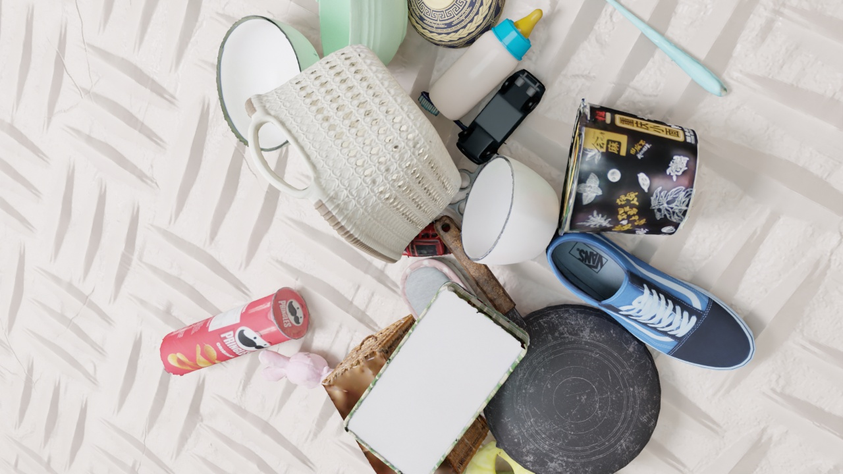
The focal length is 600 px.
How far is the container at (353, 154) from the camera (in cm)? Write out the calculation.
Edges: (256, 94), (394, 262)
Physical span: about 22.5 cm
Span in pixels = sqrt((394 - 256)^2 + (262 - 94)^2) = 217 px
Depth = focal length * physical span / span in pixels = 600 * 22.5 / 217 = 62.2 cm
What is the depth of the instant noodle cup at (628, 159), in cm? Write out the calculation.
Edges: (567, 165), (697, 165)
Physical span: about 12.8 cm
Span in pixels = 697 - 567 = 130 px
Depth = focal length * physical span / span in pixels = 600 * 12.8 / 130 = 59.1 cm
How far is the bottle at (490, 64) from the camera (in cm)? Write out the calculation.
Edges: (541, 9), (438, 112)
Physical span: about 15.6 cm
Span in pixels = sqrt((541 - 438)^2 + (112 - 9)^2) = 146 px
Depth = focal length * physical span / span in pixels = 600 * 15.6 / 146 = 64.1 cm
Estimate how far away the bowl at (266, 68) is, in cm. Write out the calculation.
Edges: (284, 23), (238, 139)
Physical span: about 15.0 cm
Span in pixels = sqrt((284 - 238)^2 + (139 - 23)^2) = 125 px
Depth = focal length * physical span / span in pixels = 600 * 15.0 / 125 = 72.0 cm
